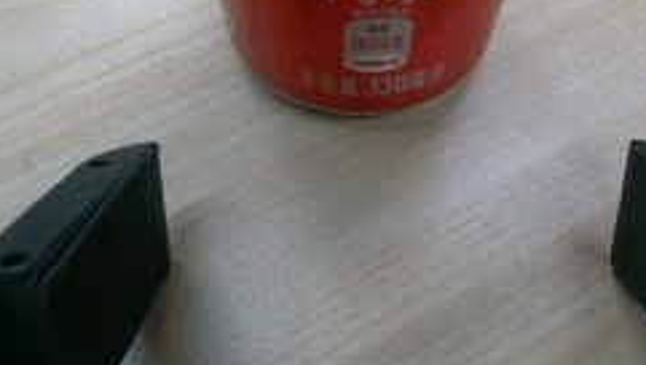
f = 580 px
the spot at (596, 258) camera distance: 4.1 inches
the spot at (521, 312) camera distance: 4.0 inches
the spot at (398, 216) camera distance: 4.3 inches
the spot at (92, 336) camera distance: 2.8 inches
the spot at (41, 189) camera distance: 4.4 inches
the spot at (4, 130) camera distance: 4.7 inches
